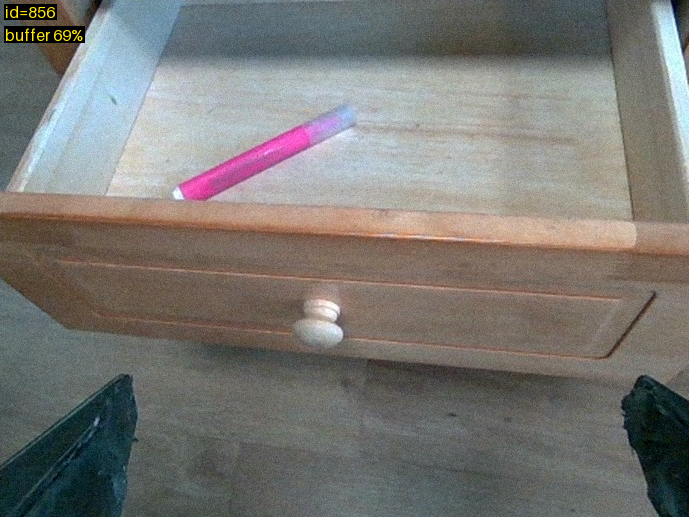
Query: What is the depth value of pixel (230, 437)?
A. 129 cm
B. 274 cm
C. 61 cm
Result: C
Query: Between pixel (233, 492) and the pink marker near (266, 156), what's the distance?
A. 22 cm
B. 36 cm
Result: B
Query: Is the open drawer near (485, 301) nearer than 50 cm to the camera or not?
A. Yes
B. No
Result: A
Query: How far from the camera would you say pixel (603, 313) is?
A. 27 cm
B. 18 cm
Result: A
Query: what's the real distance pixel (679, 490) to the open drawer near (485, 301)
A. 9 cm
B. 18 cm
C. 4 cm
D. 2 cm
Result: B
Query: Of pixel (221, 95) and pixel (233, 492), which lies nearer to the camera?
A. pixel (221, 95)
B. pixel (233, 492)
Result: A
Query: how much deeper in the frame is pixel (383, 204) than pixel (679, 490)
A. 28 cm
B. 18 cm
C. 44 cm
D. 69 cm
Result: A
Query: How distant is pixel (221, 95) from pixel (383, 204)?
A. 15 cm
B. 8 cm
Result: A
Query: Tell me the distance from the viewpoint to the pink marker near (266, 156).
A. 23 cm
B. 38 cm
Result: B
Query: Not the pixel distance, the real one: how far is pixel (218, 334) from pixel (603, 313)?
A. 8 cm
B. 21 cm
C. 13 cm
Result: B
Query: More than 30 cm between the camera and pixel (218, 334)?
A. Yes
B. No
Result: A
